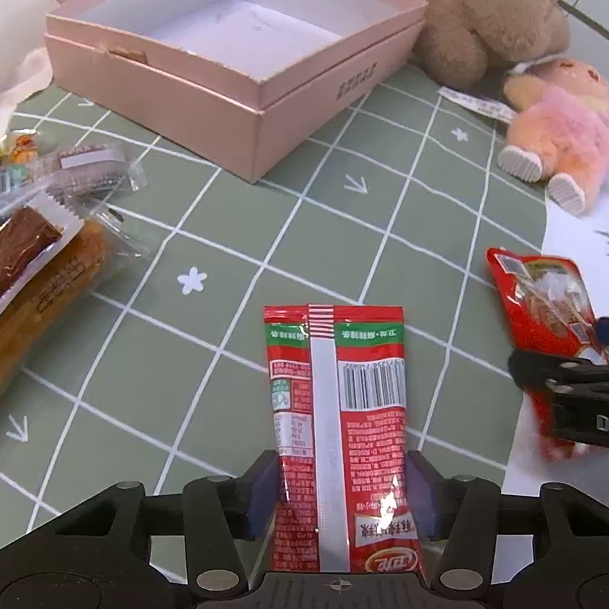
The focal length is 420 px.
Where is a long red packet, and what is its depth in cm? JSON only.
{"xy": [336, 362], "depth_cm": 15.9}
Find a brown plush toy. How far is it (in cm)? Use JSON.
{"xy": [471, 33], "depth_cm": 23.0}
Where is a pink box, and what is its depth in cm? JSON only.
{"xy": [268, 88], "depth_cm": 14.7}
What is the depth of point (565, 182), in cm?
24.0
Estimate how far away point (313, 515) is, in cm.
13.6
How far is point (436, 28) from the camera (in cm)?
23.7
